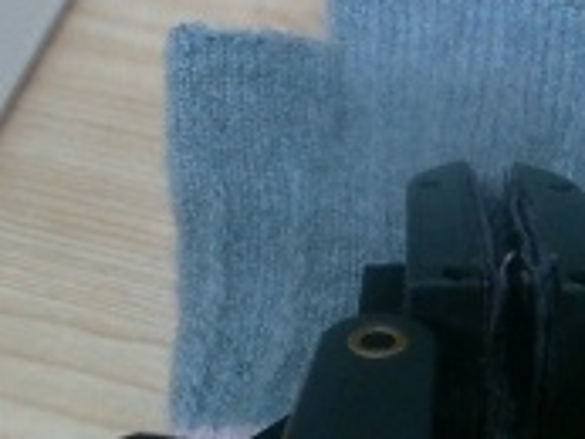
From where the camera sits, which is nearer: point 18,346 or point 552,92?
point 552,92

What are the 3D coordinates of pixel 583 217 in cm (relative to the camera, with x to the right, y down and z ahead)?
(3.3, 0.0, 7.9)

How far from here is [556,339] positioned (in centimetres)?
6.9

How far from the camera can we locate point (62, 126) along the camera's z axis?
20.4cm

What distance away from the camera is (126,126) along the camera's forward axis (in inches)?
7.90

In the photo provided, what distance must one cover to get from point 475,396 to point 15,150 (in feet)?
0.535

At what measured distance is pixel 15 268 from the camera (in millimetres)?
187

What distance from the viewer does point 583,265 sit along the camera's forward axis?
0.070m

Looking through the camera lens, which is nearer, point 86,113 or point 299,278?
point 299,278

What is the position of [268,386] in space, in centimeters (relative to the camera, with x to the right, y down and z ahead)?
(-0.3, 2.2, 9.8)

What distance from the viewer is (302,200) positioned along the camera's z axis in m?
0.104

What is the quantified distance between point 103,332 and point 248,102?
3.38 inches

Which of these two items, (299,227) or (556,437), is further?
(299,227)

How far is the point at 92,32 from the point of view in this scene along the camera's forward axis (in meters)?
0.218

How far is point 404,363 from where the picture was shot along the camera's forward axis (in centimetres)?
6.5

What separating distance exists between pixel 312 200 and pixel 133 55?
0.410 feet

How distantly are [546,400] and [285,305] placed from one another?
0.132 feet

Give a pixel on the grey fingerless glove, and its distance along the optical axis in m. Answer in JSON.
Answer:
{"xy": [512, 79], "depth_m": 0.101}
